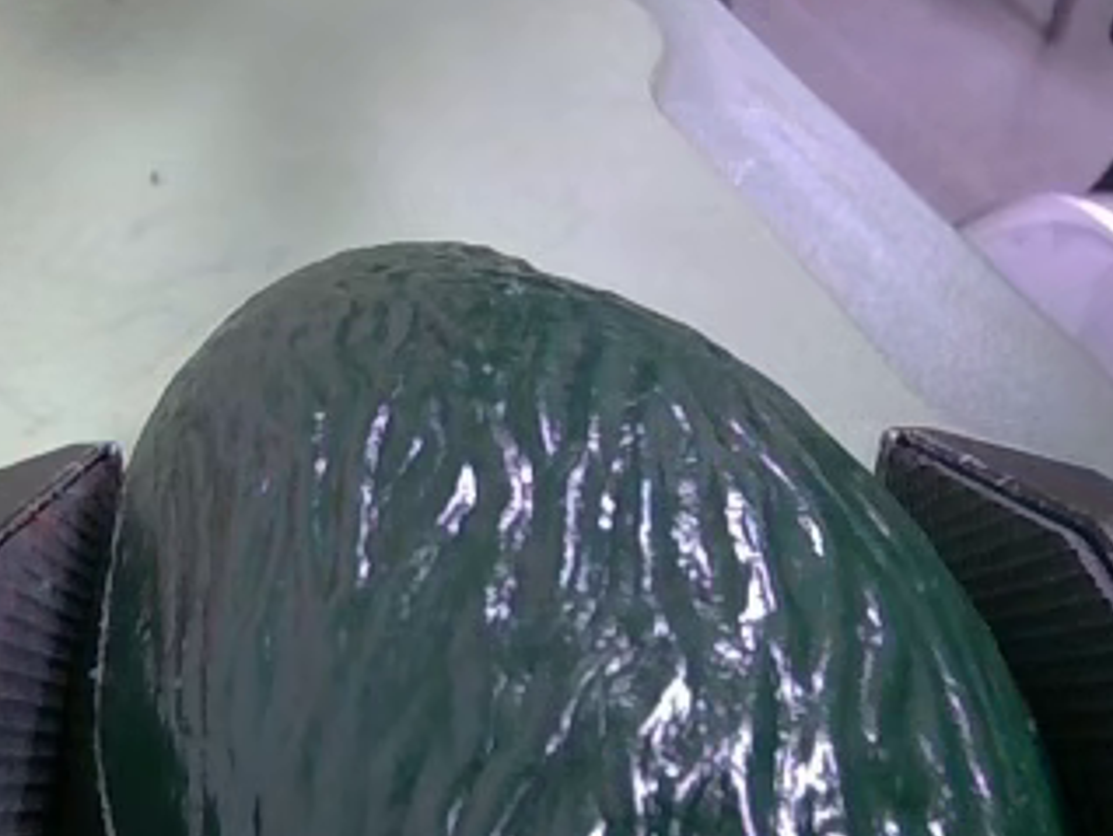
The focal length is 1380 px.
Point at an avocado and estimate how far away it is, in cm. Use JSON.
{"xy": [568, 827], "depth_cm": 6.0}
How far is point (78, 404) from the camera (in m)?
0.143
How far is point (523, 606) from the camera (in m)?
0.067
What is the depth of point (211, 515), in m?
0.077
